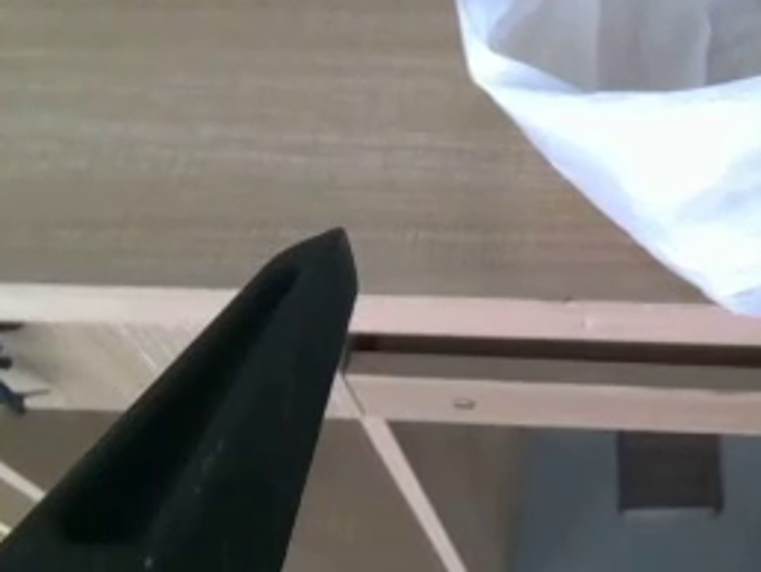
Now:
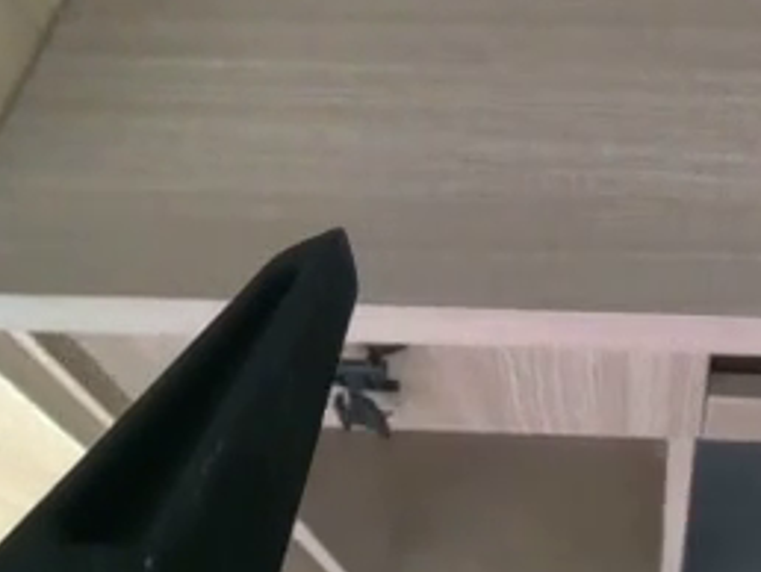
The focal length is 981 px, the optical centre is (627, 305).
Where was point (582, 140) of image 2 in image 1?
[185, 121]
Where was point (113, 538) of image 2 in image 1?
on the gripper
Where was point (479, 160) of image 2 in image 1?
[79, 142]
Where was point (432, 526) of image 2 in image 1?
hidden
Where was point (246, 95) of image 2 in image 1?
out of view
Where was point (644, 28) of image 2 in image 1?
[279, 11]
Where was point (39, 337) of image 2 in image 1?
out of view
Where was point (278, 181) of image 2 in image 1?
out of view
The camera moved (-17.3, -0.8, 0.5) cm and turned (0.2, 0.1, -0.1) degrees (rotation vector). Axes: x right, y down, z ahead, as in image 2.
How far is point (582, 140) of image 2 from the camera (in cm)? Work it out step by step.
Match in image 1: (185, 121)
Lens distortion: small
With the camera's turn undone = (185, 121) rotated by (-0.2, -0.1, 0.1) degrees = (184, 124)
Parallax in x = 184 − 582 = -398 px
Pixels from centre = 184 − 627 = -443 px
Depth = (focal length × move right − pixels from centre × move ahead) ÷ parallax = (981 × (-17.3) − (-443) × 0.5) ÷ (-398) = (-16971.3 − (-221.5)) ÷ (-398) = -16749.8 ÷ (-398) = 42.1 cm
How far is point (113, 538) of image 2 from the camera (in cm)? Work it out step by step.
Match in image 1: it moves with the camera, so can't triangulate
Depth ≈ 8.6 cm
